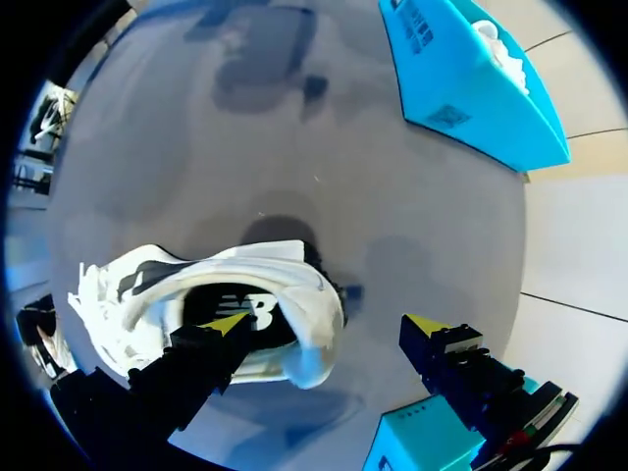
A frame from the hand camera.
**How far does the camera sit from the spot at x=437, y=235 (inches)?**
around 8.7 inches

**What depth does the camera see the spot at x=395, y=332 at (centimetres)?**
around 21.5 centimetres

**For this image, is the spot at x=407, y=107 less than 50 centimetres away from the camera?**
yes

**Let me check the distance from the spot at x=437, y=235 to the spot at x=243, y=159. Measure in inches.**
around 8.9 inches

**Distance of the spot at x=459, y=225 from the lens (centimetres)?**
around 22.9 centimetres

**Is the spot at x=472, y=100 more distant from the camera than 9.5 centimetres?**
yes

